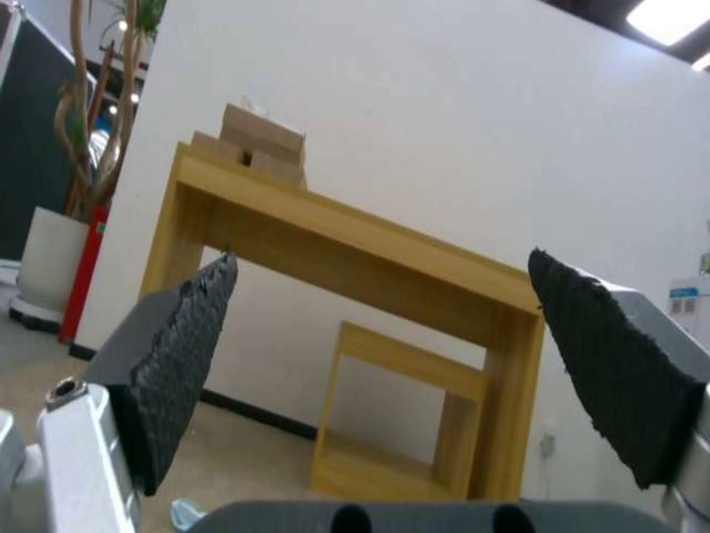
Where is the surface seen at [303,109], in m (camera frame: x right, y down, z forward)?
(-0.260, -0.610, 1.848)

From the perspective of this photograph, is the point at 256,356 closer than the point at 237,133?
No

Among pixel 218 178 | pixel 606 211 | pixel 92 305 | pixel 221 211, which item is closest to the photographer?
pixel 218 178

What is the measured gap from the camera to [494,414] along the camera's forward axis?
1.378 m

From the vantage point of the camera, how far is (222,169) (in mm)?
1185

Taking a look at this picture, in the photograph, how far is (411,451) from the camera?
5.737 ft

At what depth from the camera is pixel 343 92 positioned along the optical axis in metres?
1.871

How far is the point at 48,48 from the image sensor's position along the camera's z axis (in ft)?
7.685

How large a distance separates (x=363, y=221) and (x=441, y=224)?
0.783m

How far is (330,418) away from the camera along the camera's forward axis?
173.2cm

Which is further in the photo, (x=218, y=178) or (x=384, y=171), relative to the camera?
(x=384, y=171)

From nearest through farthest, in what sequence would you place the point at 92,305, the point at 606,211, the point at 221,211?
the point at 221,211 < the point at 92,305 < the point at 606,211

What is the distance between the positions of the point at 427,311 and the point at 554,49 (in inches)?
55.80

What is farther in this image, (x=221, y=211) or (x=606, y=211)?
(x=606, y=211)

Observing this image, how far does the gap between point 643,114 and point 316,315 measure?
2.036 m

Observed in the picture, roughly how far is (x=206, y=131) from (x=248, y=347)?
84.2cm

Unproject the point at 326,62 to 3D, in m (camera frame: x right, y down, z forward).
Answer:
(-0.143, -0.807, 1.874)

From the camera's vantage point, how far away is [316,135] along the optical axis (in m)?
1.845

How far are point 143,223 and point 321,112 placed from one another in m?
0.975

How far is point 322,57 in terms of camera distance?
1.874 metres

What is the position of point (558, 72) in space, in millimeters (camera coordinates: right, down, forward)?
(1151, -820, 1980)

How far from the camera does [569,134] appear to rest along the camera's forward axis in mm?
1960

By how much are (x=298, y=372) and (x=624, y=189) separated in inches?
76.16
